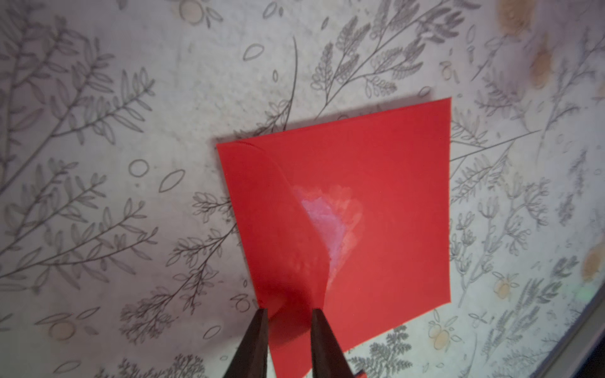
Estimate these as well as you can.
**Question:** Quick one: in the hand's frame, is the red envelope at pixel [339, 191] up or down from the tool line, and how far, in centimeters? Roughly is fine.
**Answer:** Up: 5 centimeters

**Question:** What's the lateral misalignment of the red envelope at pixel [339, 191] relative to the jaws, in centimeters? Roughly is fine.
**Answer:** Right: 2 centimeters

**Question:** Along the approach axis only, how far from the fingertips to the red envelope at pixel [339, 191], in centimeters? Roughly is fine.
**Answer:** About 2 centimeters

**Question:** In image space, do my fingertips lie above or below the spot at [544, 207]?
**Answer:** Below

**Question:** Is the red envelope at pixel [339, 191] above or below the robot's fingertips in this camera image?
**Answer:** Above

